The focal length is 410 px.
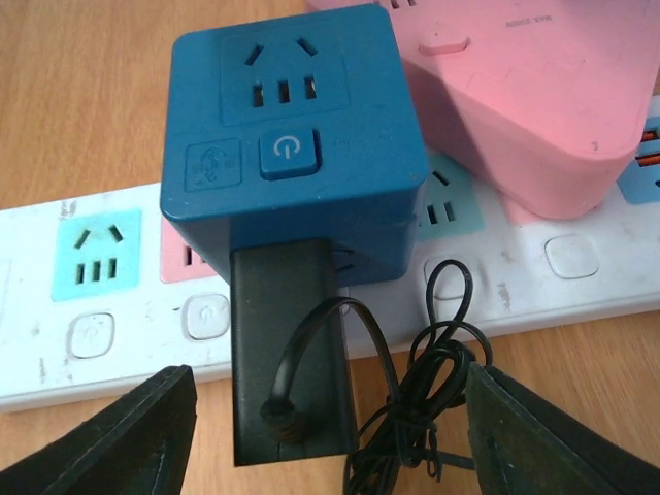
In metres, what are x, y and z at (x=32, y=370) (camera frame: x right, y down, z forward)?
(-0.101, 0.043, 0.138)

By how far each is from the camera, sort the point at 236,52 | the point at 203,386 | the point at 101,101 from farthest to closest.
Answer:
the point at 101,101, the point at 203,386, the point at 236,52

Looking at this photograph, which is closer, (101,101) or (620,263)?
(620,263)

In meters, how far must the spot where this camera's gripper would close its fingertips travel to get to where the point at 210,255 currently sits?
0.043

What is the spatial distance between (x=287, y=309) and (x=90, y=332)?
9.0 cm

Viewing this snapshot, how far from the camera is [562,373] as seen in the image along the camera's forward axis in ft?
0.489

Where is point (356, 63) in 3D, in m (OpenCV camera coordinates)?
(0.007, -0.044, 0.098)

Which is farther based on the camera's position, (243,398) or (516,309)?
(516,309)

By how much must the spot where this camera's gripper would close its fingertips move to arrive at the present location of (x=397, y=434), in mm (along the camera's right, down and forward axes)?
(20, 23, 25)

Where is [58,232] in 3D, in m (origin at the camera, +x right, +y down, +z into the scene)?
(-0.106, -0.005, 0.158)

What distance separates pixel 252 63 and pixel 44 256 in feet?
0.378

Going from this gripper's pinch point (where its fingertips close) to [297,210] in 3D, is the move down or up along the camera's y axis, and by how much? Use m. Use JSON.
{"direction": "up", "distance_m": 0.041}

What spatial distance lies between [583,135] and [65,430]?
0.210m

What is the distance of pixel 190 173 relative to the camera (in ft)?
0.293

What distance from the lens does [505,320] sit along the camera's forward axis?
129 mm

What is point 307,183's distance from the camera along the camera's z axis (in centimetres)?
8.6

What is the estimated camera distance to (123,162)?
206 mm

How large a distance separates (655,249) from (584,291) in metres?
0.029

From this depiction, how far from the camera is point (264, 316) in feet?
0.302

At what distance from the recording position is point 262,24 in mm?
107

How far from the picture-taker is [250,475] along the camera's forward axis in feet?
0.478

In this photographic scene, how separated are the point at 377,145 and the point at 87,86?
216 mm

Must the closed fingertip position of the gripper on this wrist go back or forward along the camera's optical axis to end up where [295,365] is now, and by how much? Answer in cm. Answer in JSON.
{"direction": "back", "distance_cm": 2.0}

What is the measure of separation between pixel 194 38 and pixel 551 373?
16.3 centimetres

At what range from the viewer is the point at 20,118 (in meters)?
0.225

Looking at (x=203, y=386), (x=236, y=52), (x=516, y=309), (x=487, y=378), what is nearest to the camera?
(x=487, y=378)

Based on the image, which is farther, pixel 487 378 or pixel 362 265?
pixel 362 265
